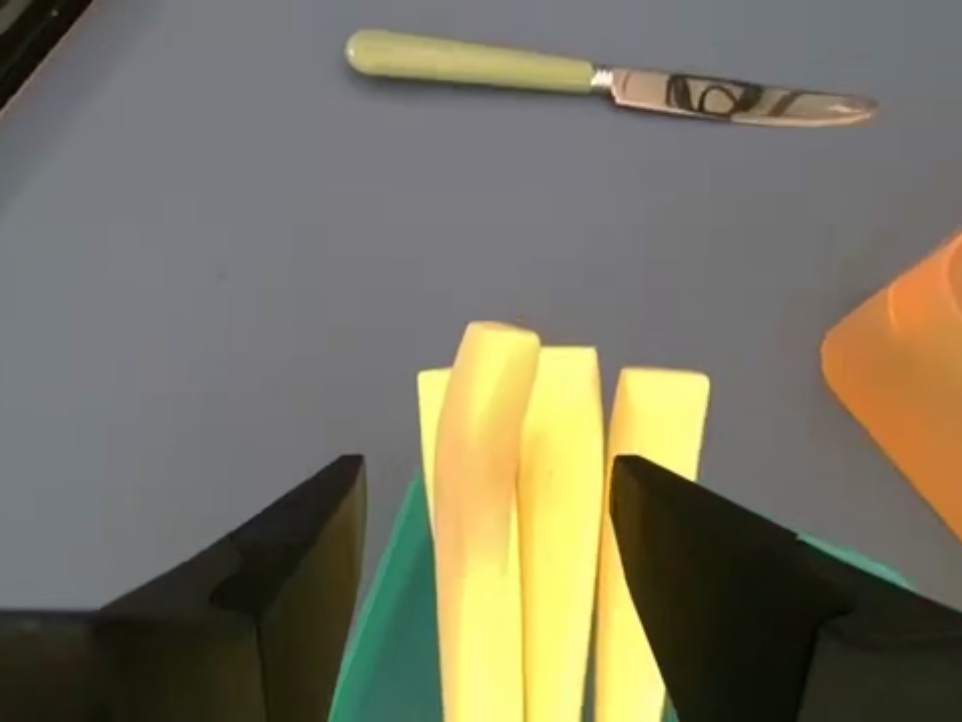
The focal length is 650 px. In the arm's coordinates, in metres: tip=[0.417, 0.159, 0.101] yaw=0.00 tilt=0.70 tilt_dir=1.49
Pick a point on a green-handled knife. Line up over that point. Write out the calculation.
Green-handled knife: pixel (387, 53)
Spot straight below the gripper: (472, 498)
Offset right in the image ~ -0.020 m
Offset up in the image ~ 0.179 m
Image right, in the arm's axes = (cos(yaw), sin(yaw)) = (cos(0.00), sin(0.00)) = (1.000, 0.000)
Image up, in the arm's axes = (-sin(yaw), cos(yaw)) = (0.000, 1.000)
Move = offset right * image right + offset up * image up = -0.020 * (1.000, 0.000) + 0.179 * (0.000, 1.000) = (-0.020, 0.179) m
Target = tip + move = (0.417, 0.159) + (-0.020, 0.179) = (0.397, 0.338) m
Distance to move = sqrt((-0.020)**2 + 0.179**2) = 0.180 m
Lined up already (within 0.02 m)? 0.180 >= 0.02, so no
